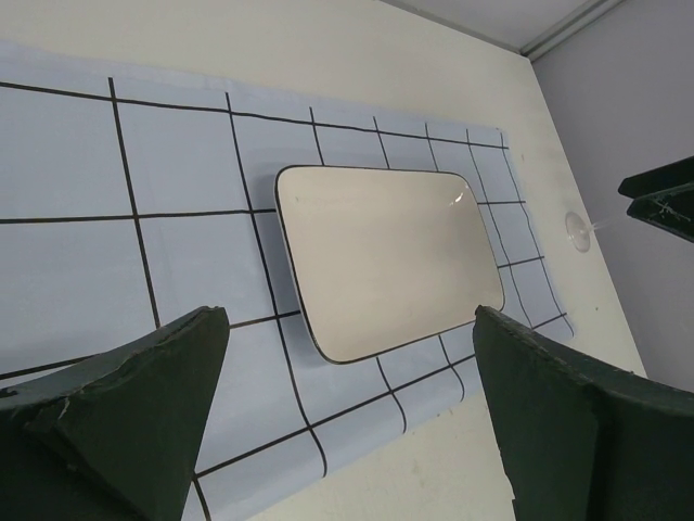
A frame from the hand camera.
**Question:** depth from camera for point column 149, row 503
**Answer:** Maybe 3.7 inches.

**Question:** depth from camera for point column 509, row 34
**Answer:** Maybe 28.7 inches.

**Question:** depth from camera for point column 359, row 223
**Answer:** Maybe 14.7 inches.

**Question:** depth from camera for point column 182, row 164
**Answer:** Maybe 11.8 inches.

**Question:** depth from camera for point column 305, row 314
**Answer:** Maybe 11.5 inches.

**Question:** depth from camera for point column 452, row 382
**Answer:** Maybe 15.5 inches.

